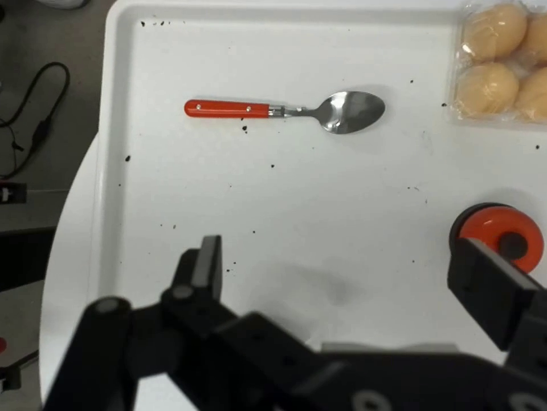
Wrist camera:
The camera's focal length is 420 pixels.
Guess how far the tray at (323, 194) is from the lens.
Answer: 41.5cm
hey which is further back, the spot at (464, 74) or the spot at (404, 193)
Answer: The spot at (404, 193)
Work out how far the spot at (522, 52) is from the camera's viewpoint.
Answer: 33.8cm
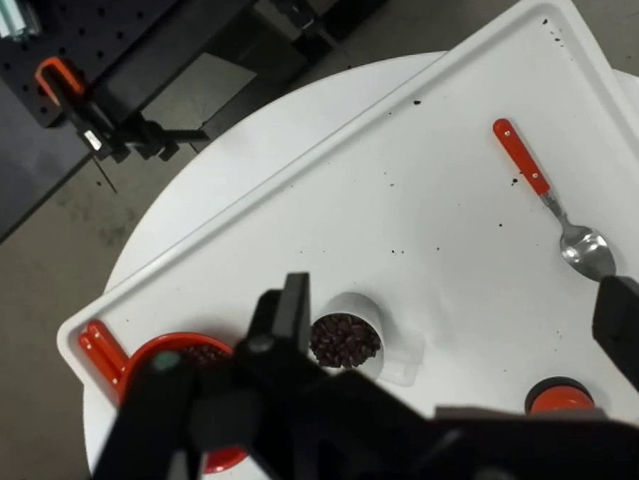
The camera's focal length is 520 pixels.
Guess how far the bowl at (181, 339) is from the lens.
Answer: 57.2cm
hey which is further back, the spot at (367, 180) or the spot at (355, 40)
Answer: The spot at (355, 40)
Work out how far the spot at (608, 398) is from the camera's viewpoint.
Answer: 55.8cm
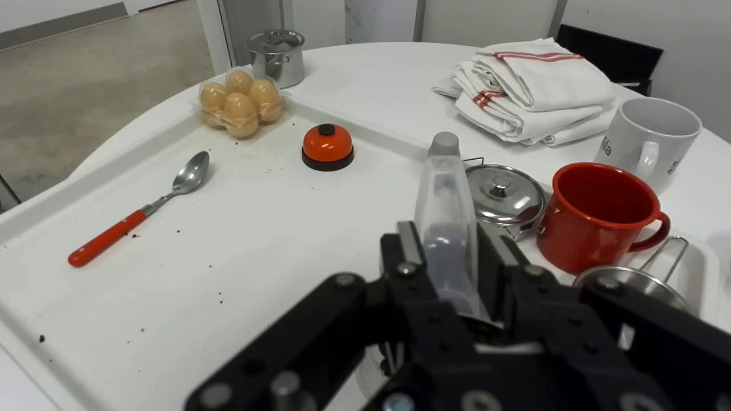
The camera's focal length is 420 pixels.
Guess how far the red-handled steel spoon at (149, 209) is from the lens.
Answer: 48.6cm
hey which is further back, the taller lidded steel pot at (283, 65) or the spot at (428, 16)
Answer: The spot at (428, 16)
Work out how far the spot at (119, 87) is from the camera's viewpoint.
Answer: 237.1cm
